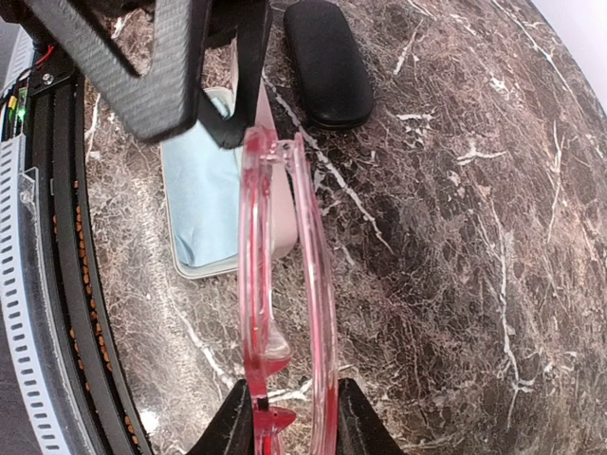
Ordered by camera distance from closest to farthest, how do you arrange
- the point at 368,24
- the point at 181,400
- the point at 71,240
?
the point at 181,400
the point at 71,240
the point at 368,24

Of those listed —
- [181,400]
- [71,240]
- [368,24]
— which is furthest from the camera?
[368,24]

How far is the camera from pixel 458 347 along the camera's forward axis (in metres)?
0.24

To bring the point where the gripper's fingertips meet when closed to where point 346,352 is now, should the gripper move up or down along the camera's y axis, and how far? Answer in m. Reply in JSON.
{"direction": "down", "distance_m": 0.045}

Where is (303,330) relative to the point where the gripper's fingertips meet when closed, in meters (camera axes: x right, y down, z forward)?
(0.006, 0.027, 0.149)

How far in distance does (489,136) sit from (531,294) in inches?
6.61

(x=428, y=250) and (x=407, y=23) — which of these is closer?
(x=428, y=250)

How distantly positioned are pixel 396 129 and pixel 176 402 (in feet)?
1.00

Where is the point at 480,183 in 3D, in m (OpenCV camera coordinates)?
(0.181, -0.044, 0.280)

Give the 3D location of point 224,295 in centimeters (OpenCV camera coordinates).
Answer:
(-5.5, 5.2, 24.5)

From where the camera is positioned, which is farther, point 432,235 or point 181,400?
point 432,235

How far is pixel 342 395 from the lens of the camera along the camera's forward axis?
81 mm

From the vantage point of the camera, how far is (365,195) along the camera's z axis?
0.27 m

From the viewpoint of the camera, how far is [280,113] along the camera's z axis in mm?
282

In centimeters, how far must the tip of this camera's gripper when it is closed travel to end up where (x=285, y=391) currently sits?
15.6

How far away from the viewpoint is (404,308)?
25.0 cm

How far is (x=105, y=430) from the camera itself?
0.689ft

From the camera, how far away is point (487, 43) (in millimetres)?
328

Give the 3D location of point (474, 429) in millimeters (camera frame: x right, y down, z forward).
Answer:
(166, 186, 228)

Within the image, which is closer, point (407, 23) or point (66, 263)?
point (66, 263)

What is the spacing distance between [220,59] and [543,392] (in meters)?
0.48

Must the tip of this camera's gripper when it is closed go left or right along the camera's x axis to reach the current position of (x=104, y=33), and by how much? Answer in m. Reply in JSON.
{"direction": "left", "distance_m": 0.048}

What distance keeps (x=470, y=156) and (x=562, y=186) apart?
14.0 cm

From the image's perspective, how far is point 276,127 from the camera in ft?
0.91

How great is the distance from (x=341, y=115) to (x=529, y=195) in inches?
8.67

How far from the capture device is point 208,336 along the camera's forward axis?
0.777ft

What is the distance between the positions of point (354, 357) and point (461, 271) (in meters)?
0.12
